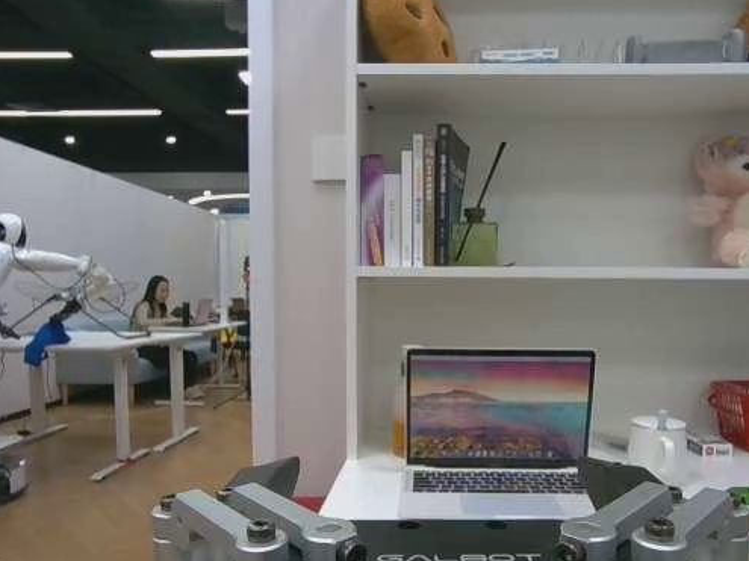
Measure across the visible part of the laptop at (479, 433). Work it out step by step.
Physical size ≈ 29.3 cm
Edges: (407, 432), (587, 435)
Size in pixels = sqrt((587 - 407)^2 + (435 - 432)^2) = 180 px
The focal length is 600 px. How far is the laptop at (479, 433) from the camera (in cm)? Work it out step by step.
Depth = focal length * physical size / size in pixels = 600 * 29.3 / 180 = 97.7 cm
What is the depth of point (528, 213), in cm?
125.6
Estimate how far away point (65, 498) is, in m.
2.924
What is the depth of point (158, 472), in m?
3.329
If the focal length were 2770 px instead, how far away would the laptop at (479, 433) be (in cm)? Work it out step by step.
Depth = focal length * physical size / size in pixels = 2770 * 29.3 / 180 = 450.9 cm
